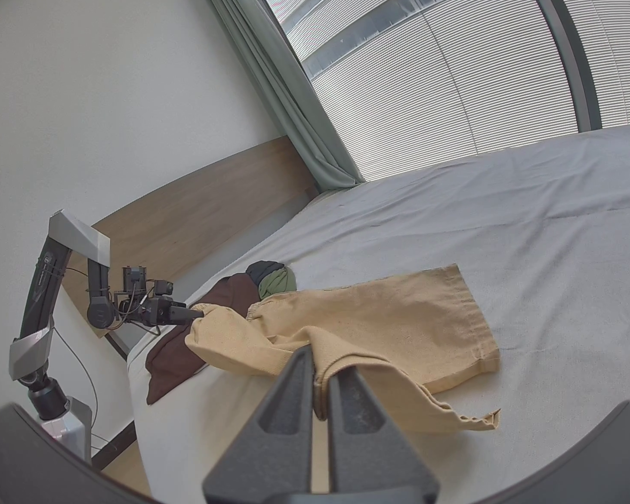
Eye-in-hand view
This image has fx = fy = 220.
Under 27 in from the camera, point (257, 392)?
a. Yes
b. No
a
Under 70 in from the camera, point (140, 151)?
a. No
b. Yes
b
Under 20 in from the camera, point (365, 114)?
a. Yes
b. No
b
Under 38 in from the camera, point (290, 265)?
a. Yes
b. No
a
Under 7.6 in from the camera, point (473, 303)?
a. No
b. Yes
a
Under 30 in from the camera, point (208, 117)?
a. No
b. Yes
a
